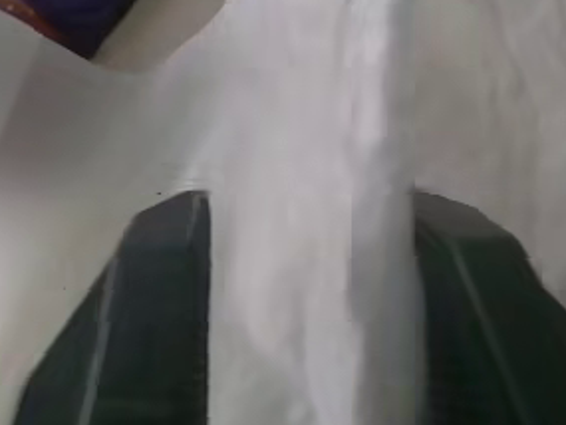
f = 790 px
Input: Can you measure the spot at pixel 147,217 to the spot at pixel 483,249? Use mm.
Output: A string stretched from the spot at pixel 147,217 to the spot at pixel 483,249 would measure 34 mm.
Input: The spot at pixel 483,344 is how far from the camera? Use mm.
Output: The estimated depth of the spot at pixel 483,344 from the camera is 67 mm.
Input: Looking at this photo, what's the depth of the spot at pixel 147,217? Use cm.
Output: The depth of the spot at pixel 147,217 is 8.2 cm.
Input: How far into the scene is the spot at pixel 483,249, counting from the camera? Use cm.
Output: From where the picture was taken, the spot at pixel 483,249 is about 7.7 cm away.
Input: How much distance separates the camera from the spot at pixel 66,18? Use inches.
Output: In camera coordinates, the spot at pixel 66,18 has a depth of 15.9 in.
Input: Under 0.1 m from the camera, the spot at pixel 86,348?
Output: Yes
